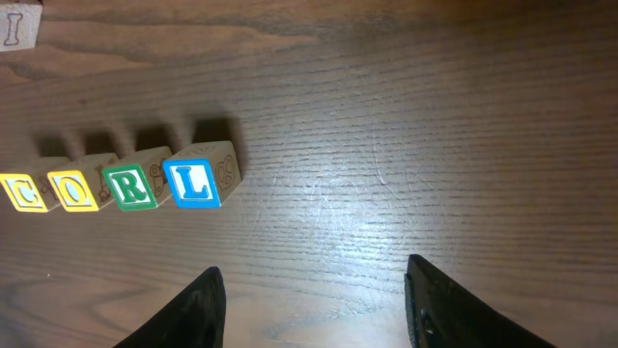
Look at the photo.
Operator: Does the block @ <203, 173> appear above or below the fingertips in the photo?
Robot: The block @ <203, 173> appears above the fingertips in the photo.
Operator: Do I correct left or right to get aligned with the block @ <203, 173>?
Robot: Left, judging by the image.
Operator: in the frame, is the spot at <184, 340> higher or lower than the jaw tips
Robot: In the frame, the spot at <184, 340> appears lower than the jaw tips.
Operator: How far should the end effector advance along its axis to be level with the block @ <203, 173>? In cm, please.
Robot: It's 8.4 centimetres.
